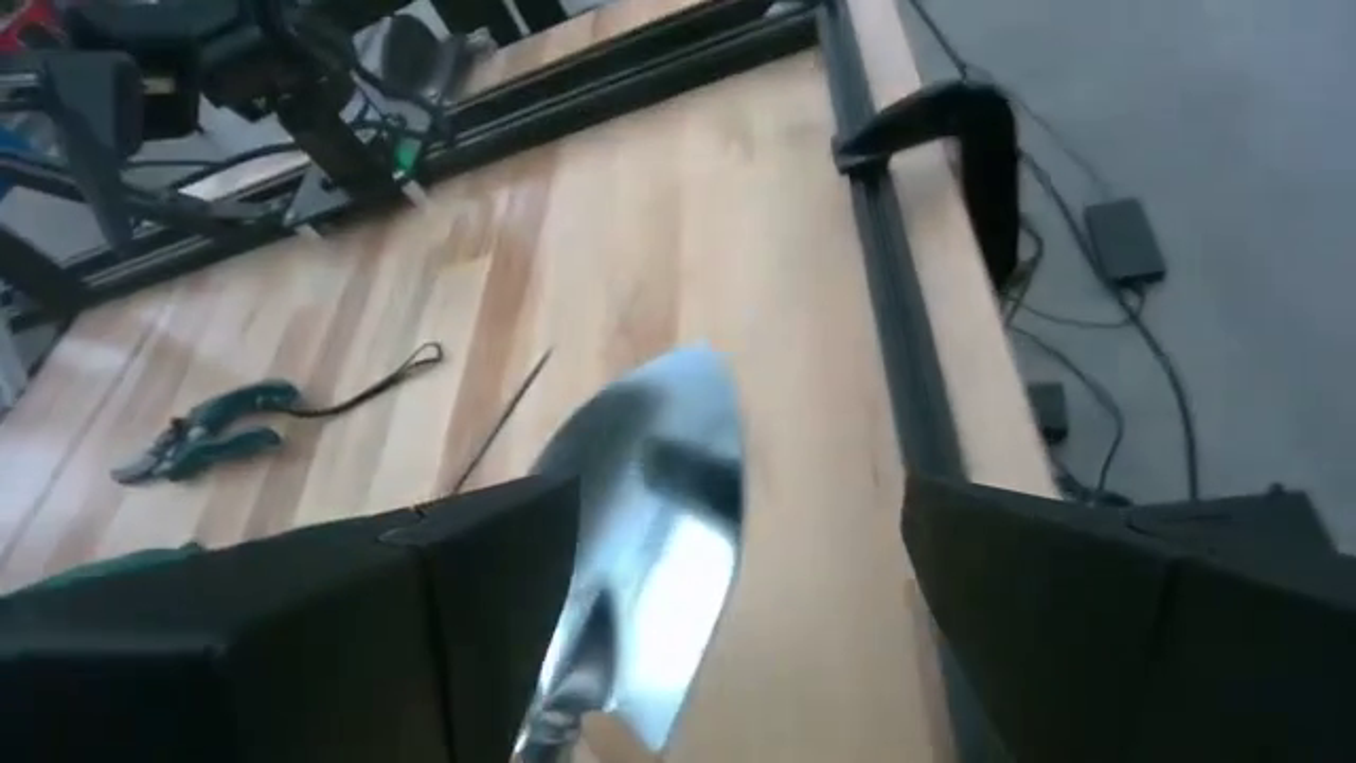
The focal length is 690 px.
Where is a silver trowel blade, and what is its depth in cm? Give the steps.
Pixel: (647, 444)
Opposite edges: (626, 720), (645, 365)
Size in pixels = sqrt((645 - 626)^2 + (720 - 365)^2) = 356 px
Physical size: about 15.5 cm
Distance from the camera = focal length * physical size / size in pixels = 690 * 15.5 / 356 = 30.0 cm
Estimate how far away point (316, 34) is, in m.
0.446
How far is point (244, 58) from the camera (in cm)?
41.4
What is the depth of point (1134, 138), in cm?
133.1
